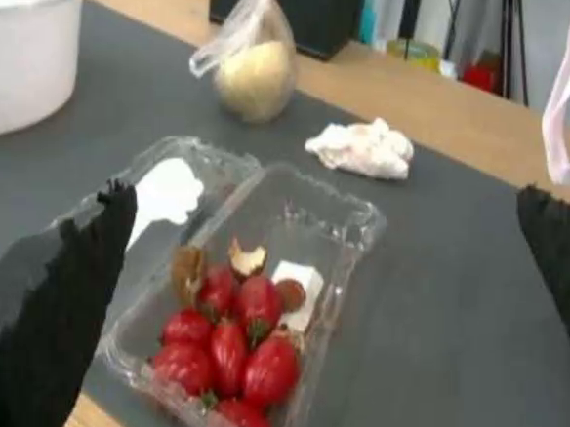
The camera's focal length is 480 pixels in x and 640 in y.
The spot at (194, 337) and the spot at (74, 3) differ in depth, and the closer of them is the spot at (194, 337).
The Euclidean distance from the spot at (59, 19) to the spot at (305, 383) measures 32.5 cm.
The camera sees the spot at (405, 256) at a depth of 38.6 cm.
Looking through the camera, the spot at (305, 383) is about 25.7 cm away.
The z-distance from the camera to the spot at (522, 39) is 253.3 cm.
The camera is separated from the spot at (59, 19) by 41.2 cm.
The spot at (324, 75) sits 66.1 cm from the camera.
